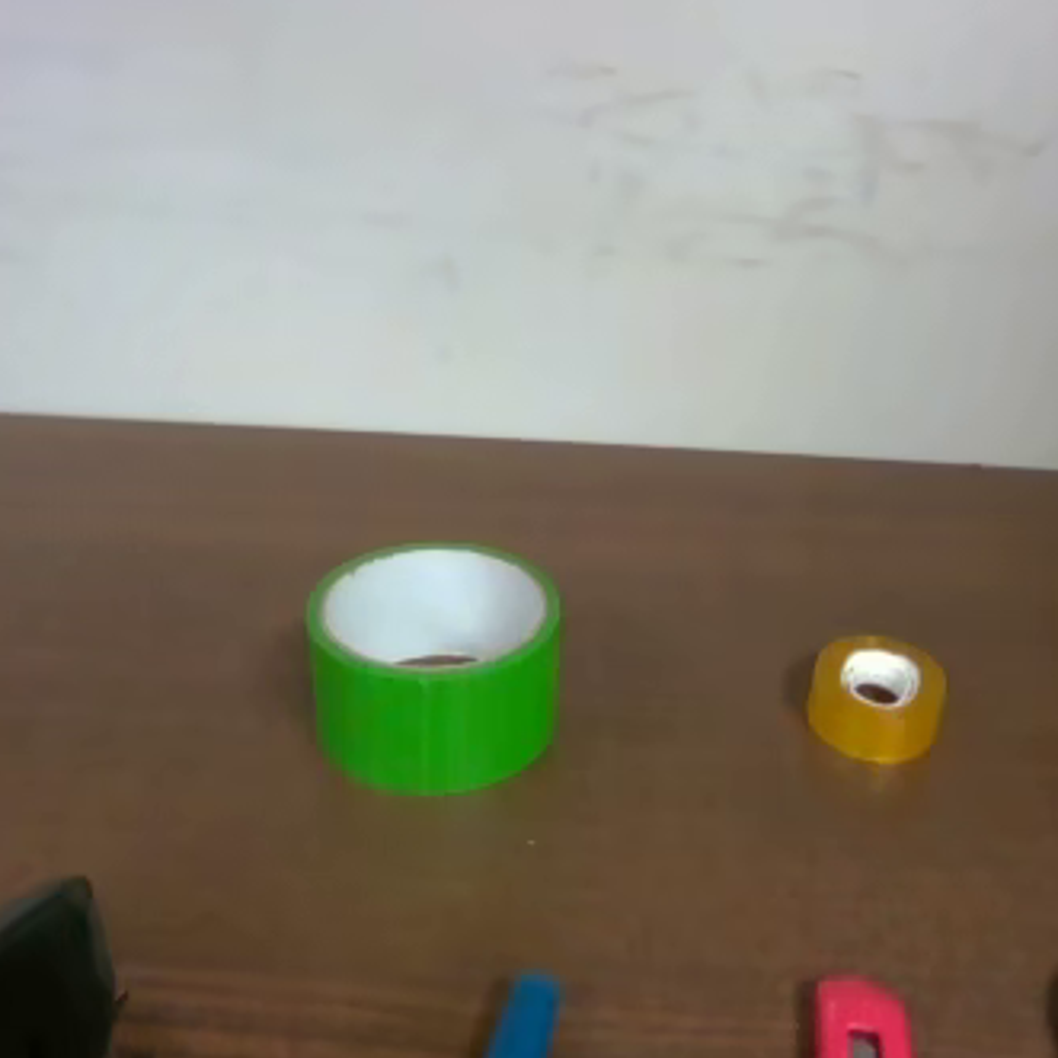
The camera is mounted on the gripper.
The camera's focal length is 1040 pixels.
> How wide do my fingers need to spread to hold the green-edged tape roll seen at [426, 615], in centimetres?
8.2
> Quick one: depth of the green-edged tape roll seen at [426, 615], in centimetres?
41.6
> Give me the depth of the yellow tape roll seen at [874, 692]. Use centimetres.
41.6
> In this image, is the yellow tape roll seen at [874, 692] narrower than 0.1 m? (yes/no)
yes
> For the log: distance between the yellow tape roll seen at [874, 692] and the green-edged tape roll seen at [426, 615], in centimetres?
18.2
